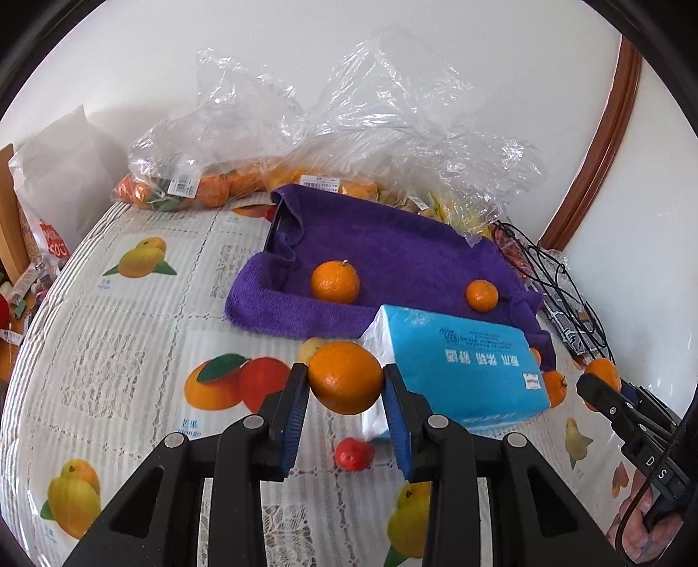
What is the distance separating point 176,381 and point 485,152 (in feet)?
1.227

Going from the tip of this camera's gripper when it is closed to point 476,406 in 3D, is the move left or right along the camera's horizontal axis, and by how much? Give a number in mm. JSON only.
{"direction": "right", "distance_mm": 84}

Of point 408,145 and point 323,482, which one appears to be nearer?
point 323,482

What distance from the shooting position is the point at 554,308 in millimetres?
359

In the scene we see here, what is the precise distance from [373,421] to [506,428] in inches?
5.94

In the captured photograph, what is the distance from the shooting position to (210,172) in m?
0.262

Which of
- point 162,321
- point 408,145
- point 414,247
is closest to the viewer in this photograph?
point 162,321

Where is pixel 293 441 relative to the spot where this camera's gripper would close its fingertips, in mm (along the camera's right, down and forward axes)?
(-16, 10, -53)

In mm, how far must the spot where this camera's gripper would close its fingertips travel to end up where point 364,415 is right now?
68

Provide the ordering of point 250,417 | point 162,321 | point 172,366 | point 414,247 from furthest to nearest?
1. point 414,247
2. point 162,321
3. point 172,366
4. point 250,417

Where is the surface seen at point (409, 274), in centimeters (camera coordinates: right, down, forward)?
(7.8, -3.4, 31.5)

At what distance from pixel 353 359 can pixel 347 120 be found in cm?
22.0

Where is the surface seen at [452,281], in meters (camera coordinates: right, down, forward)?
(0.143, -0.029, 0.335)

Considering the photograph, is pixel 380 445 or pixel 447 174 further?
pixel 447 174

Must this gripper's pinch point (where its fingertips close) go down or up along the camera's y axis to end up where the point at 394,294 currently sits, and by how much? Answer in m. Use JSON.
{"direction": "up", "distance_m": 0.044}

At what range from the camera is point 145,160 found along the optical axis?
0.214 meters

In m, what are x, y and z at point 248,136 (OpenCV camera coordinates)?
(-0.099, -0.171, 0.223)

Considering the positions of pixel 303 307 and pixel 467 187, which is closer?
pixel 303 307

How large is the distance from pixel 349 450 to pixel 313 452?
0.090ft

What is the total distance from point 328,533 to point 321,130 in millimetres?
333

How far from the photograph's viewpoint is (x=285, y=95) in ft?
0.661

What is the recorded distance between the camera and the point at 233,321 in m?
0.202

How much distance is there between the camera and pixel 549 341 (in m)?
0.258

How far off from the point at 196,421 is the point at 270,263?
0.140m

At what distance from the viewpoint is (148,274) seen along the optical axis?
0.688ft

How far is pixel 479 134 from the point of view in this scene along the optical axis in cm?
24.2

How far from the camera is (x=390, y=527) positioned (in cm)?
13.0
